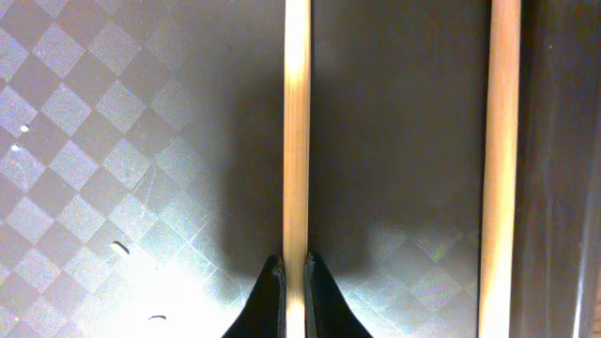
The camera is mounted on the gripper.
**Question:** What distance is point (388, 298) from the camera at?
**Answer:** 10.0 cm

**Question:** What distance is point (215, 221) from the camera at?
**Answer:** 9.9 cm

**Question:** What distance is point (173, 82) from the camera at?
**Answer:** 9.4 cm

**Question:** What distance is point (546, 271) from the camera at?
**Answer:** 9.6 cm

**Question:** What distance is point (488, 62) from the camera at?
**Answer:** 9.0 cm

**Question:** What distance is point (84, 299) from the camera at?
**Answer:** 10.4 cm

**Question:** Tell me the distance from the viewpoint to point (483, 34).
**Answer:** 8.9 cm

